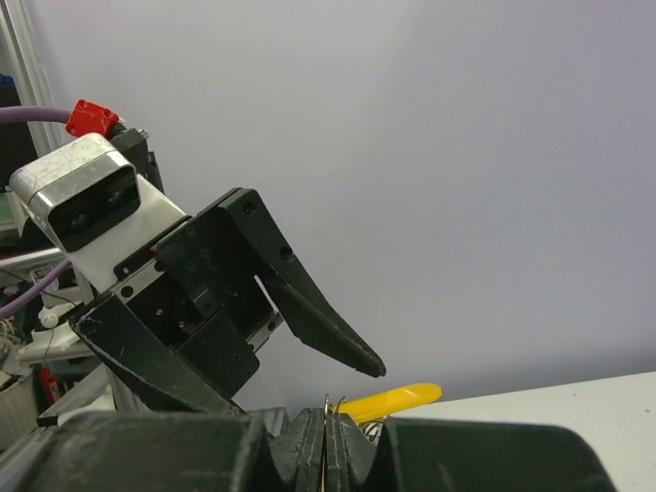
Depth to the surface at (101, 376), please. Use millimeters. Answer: about 1040 millimeters
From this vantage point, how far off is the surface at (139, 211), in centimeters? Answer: about 20.4 centimeters
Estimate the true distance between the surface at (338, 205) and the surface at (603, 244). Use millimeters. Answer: about 459 millimeters
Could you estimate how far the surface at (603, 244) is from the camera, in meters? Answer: about 0.685 meters
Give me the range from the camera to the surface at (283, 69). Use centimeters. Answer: about 64.3 centimeters
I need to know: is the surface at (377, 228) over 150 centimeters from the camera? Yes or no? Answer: no
